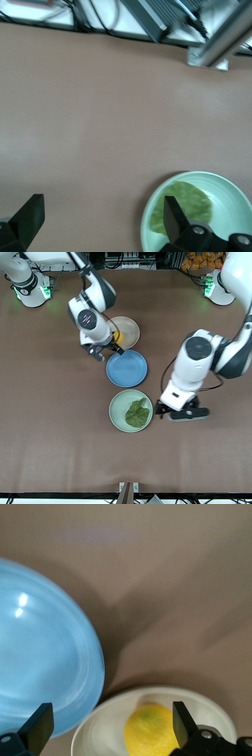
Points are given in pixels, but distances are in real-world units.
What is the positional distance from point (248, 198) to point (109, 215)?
255 mm

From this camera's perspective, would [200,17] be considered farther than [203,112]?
Yes

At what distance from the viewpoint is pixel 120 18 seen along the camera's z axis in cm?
41.2

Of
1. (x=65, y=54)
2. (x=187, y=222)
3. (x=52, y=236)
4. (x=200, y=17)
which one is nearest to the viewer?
(x=187, y=222)

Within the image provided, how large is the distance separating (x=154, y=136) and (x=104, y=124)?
0.309 ft

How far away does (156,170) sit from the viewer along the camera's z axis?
366 millimetres

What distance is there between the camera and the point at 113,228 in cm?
33.9

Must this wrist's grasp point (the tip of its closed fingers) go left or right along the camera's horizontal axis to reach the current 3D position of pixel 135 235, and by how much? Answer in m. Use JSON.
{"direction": "right", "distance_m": 0.033}

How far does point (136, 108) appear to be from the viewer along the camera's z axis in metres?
0.38

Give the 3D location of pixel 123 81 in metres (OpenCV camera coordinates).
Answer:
(-0.006, -0.086, 0.391)

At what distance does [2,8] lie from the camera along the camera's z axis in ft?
1.28

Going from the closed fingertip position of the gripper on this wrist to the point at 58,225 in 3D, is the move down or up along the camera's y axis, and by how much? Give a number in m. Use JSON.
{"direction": "down", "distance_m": 0.101}

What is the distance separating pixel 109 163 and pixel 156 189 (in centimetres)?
9.1

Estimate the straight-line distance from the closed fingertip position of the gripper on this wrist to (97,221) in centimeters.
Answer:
20.3

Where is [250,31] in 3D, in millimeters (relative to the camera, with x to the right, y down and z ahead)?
(179, -136, 299)

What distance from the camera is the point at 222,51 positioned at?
352 millimetres

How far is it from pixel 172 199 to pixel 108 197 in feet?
0.74

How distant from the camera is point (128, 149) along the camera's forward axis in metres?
0.37

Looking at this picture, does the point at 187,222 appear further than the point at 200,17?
No

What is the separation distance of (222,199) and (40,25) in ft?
1.56

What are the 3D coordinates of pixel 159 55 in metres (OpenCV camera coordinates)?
(0.066, -0.140, 0.410)

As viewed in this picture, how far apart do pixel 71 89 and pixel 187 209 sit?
293mm

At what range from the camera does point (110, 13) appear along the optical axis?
0.41 m

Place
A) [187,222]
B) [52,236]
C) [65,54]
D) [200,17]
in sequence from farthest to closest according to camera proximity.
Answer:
[200,17] → [65,54] → [52,236] → [187,222]

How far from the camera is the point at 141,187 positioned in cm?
35.7

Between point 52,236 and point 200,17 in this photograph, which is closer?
point 52,236

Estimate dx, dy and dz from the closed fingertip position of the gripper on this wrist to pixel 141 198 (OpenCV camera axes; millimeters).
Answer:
(43, 62, 191)
